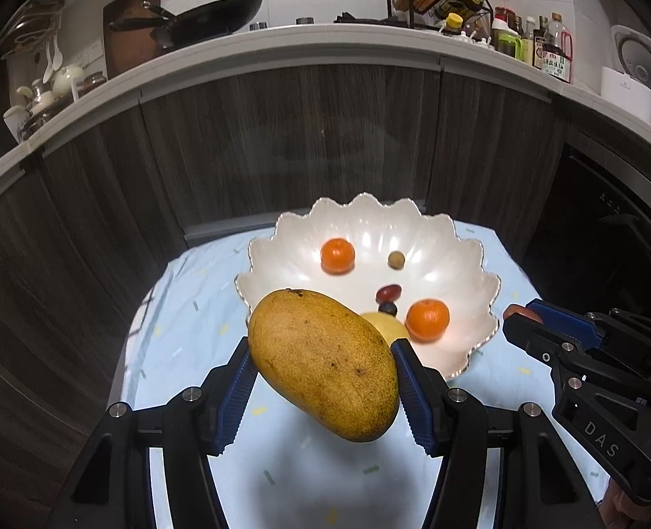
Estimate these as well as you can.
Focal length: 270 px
[request] Which is the closer of the two, pixel column 543, row 184 or pixel column 275, row 318?
[reply] Pixel column 275, row 318.
[request] quick check: the pale blue cloth at column 284, row 480 or the yellow-orange mango at column 323, row 364 closer to cam?
[reply] The yellow-orange mango is nearer the lens.
[request] Range to pixel column 198, row 396 (millimeters)?
[reply] Pixel column 198, row 396 sits about 70 millimetres away.
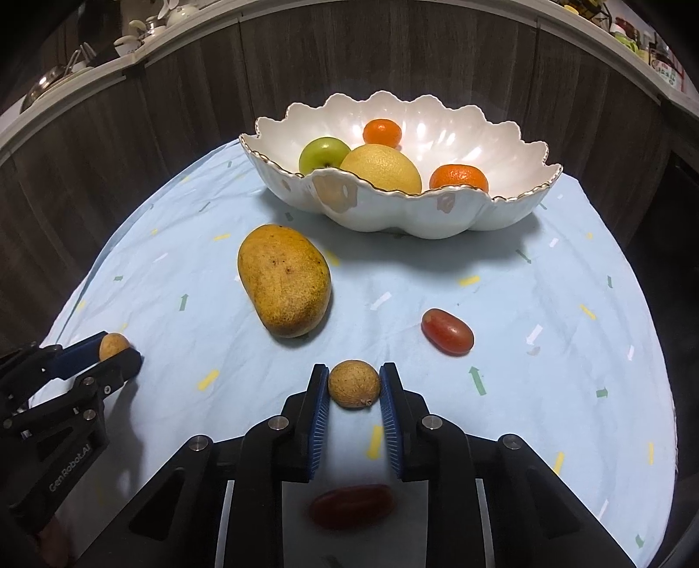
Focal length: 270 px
[request] Which is the closer of the two, the yellow citrus at column 382, row 168 or pixel column 426, row 447?
[reply] Pixel column 426, row 447.
[request] quick check: the white scalloped bowl at column 393, row 219 or the smaller tan fruit at column 354, row 387 closer to cam?
[reply] The smaller tan fruit is nearer the lens.
[request] Range to the mango at column 284, row 284 (millimeters)?
[reply] The mango at column 284, row 284 sits about 130 millimetres away.
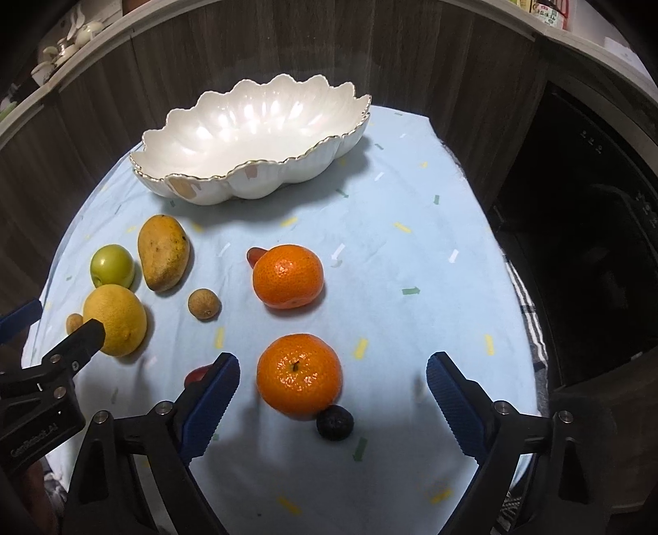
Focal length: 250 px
[request] Which is the closer of the two, the mango at column 164, row 253 or the small dark fruit at column 334, row 422?
[reply] The small dark fruit.
[request] quick check: the lemon at column 117, row 319 or the empty white scalloped bowl at column 246, row 136 closer to cam?
[reply] The lemon is nearer the lens.
[request] Range to pixel column 480, row 144 (millimeters)?
[reply] Pixel column 480, row 144 sits about 533 millimetres away.
